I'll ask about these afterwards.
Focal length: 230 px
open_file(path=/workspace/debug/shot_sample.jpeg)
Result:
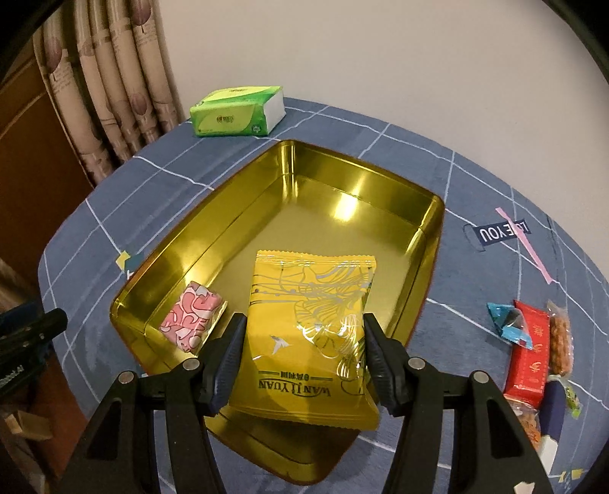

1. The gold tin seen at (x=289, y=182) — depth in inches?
The depth is 9.9in.
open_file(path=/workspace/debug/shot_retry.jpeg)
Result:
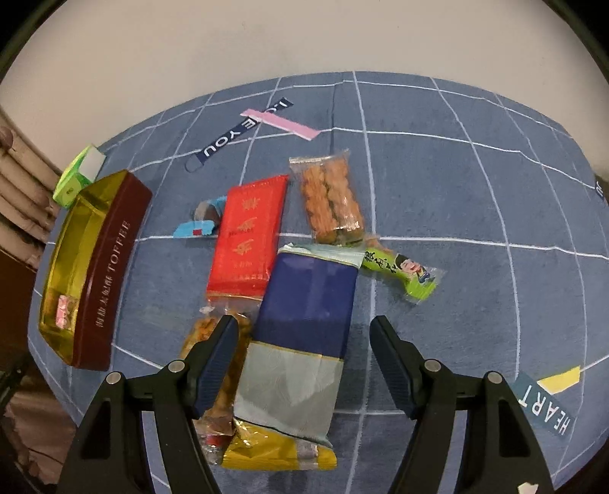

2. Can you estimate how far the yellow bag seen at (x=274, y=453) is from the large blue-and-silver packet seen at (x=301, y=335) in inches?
Looks like 3.1in.
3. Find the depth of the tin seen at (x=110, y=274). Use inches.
About 7.4in.
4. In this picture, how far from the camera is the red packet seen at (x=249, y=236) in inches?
Somewhere near 6.8in.
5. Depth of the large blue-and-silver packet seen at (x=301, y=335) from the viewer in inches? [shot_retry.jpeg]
4.6in from the camera.
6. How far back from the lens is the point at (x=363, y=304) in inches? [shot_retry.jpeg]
Close to 6.0in.
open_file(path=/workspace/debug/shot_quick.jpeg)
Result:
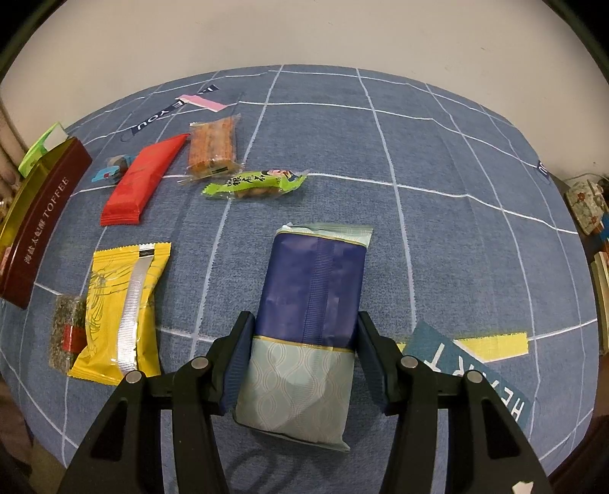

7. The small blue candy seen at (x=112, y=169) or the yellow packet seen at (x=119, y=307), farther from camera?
That's the small blue candy.
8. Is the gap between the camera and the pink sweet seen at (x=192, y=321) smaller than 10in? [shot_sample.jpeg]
Yes
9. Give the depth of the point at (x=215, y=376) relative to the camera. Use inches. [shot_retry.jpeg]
I'd estimate 3.1in.
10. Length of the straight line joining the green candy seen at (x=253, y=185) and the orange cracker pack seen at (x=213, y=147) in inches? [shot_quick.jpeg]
2.4in or so.
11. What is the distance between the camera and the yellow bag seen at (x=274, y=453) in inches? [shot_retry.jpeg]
It's 4.1in away.
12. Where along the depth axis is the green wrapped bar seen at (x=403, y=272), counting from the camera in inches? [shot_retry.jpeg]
It's 5.4in away.
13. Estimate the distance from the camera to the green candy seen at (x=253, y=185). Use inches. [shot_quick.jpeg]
Looks like 6.0in.
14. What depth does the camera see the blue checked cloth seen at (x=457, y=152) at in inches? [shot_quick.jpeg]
Roughly 7.8in.
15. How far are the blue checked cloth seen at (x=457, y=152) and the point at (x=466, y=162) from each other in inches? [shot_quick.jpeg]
Around 0.6in.
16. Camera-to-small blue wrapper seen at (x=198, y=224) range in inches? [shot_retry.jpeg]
Its depth is about 6.9in.
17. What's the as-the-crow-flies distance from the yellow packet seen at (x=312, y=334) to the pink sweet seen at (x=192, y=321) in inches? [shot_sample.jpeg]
~3.6in
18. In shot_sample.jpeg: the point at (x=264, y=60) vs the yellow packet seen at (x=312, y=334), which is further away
The point at (x=264, y=60) is further away.
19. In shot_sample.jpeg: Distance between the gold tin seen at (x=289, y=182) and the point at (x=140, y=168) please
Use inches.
~10.4in
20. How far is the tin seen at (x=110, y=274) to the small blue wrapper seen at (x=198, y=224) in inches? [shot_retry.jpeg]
Somewhere around 5.1in.
